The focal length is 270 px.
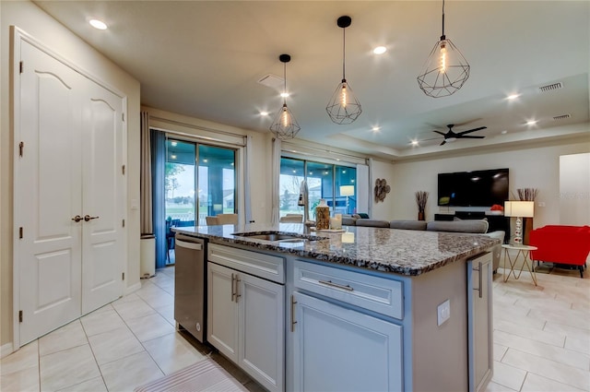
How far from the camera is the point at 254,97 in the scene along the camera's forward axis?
411 centimetres

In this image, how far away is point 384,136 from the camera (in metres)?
6.95

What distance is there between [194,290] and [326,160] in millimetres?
6017

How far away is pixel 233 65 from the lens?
3.15 metres

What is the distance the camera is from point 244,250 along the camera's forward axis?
1.74 metres

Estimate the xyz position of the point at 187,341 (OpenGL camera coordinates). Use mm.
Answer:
(-911, -1236, -2273)

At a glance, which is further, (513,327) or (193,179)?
(193,179)

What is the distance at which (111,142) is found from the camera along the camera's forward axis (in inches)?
124

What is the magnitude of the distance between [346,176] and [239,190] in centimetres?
398

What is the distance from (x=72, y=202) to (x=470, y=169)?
355 inches

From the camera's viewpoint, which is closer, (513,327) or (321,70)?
(513,327)

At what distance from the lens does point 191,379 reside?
1.52 meters

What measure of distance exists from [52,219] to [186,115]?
3055 mm

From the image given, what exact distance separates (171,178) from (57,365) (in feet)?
11.5

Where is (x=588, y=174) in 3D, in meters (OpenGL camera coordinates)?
(6.13, 0.44, -5.59)

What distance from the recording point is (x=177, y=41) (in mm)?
2701

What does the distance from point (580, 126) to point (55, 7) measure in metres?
8.85

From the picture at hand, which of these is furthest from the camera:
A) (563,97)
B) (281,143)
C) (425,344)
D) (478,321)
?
(281,143)

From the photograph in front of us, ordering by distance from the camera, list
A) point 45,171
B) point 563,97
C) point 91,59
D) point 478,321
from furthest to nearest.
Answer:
point 563,97 > point 91,59 > point 45,171 > point 478,321

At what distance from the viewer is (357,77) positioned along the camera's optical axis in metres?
3.42

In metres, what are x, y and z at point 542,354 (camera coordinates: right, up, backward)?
(1.95, -1.25, -2.11)

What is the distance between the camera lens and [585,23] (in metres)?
2.38

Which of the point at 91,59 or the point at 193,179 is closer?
the point at 91,59
